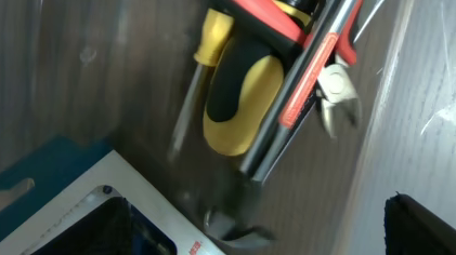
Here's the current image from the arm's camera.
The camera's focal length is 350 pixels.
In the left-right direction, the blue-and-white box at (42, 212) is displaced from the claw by 87 millimetres left.
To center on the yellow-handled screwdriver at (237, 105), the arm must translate left.
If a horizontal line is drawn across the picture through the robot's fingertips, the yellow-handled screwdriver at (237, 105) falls above it.
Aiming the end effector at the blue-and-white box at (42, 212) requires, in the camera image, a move down.
